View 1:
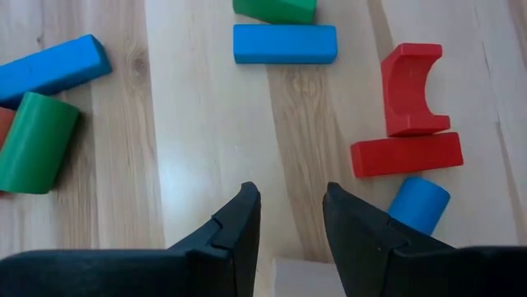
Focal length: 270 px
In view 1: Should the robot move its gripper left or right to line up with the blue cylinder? right
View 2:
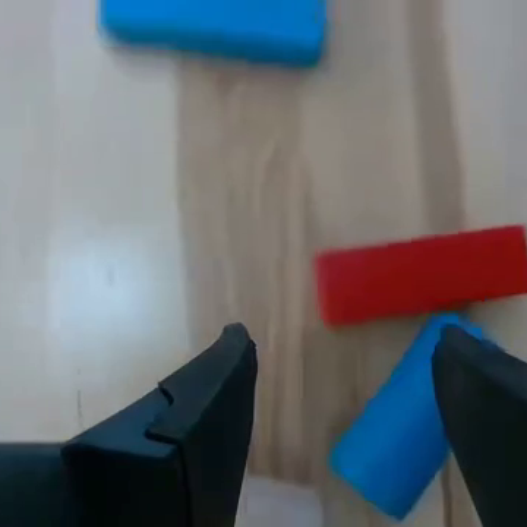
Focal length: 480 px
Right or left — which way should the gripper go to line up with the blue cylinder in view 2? right
